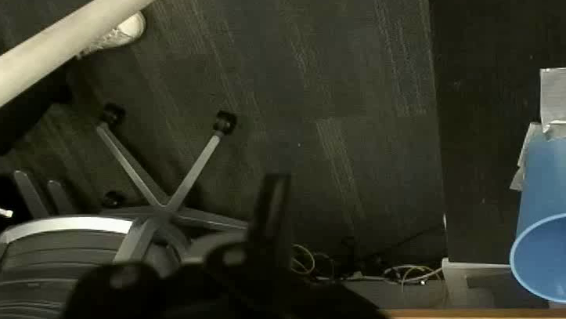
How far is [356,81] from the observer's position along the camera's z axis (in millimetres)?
1525

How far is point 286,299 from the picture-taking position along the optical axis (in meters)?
0.097

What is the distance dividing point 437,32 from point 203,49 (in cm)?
123.0

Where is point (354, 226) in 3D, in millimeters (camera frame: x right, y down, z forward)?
(227, 214, 1803)

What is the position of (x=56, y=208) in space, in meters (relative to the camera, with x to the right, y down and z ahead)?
(-0.814, 0.182, 2.217)

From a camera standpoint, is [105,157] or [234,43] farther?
[105,157]

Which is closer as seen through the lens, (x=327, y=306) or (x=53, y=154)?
(x=327, y=306)

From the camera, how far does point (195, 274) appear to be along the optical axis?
0.117 meters

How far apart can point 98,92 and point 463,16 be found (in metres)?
1.568

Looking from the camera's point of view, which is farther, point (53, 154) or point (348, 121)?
point (53, 154)

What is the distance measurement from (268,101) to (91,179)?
30.53 inches

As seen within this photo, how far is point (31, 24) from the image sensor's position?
177.4 cm

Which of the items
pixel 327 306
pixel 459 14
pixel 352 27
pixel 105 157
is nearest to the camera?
pixel 327 306

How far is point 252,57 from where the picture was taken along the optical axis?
1.598 metres

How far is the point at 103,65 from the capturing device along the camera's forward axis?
5.892 feet

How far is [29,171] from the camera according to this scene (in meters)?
2.152

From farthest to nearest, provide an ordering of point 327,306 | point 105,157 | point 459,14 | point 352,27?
point 105,157 → point 352,27 → point 459,14 → point 327,306

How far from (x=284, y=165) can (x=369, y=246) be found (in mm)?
382

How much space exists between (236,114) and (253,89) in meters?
0.106

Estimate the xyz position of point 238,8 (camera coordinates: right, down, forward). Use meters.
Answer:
(-0.112, -0.393, 1.534)

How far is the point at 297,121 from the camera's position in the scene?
65.18 inches

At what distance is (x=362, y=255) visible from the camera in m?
1.857

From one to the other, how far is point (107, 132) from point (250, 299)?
1820 mm
